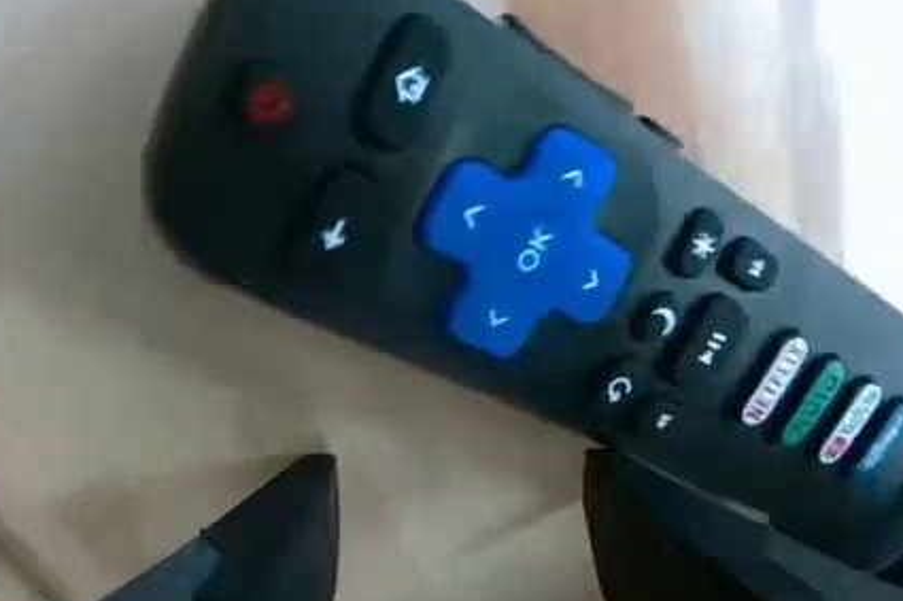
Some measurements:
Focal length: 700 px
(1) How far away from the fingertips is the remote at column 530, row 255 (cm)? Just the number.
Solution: 3.9
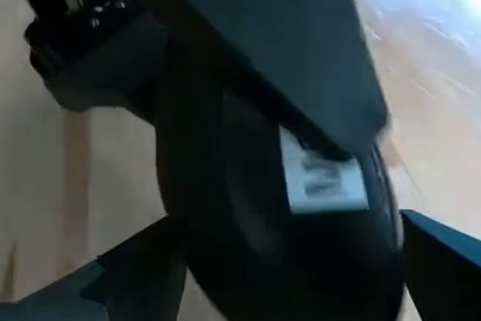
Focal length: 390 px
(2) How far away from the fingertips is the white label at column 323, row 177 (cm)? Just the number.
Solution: 4.5
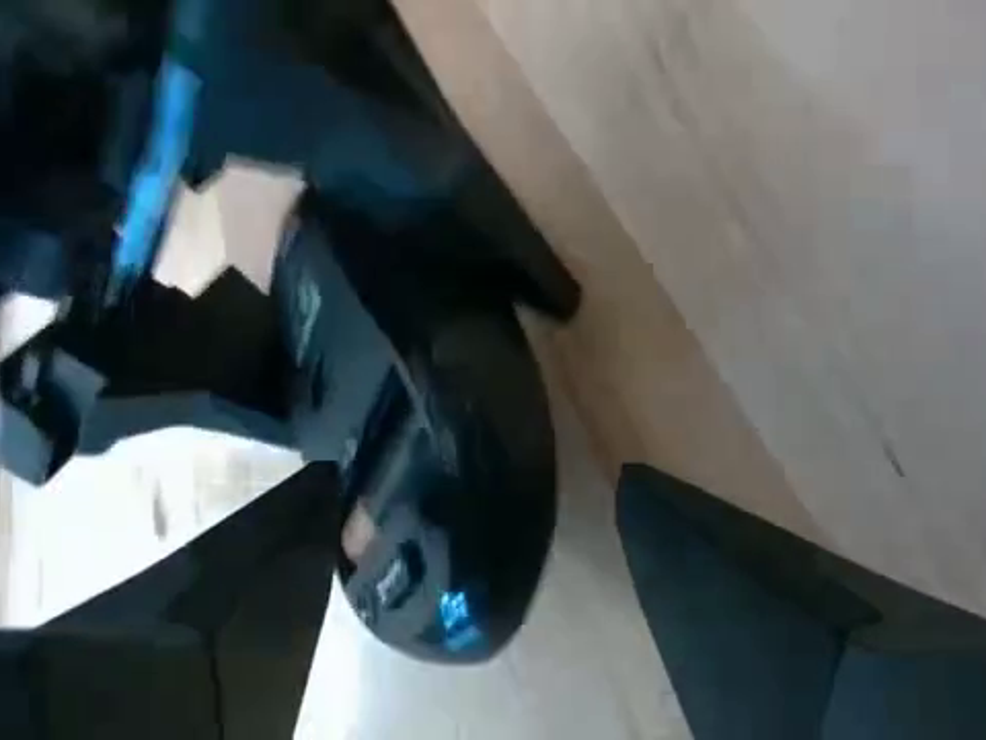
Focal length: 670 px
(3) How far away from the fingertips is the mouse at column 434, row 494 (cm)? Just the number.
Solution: 1.8
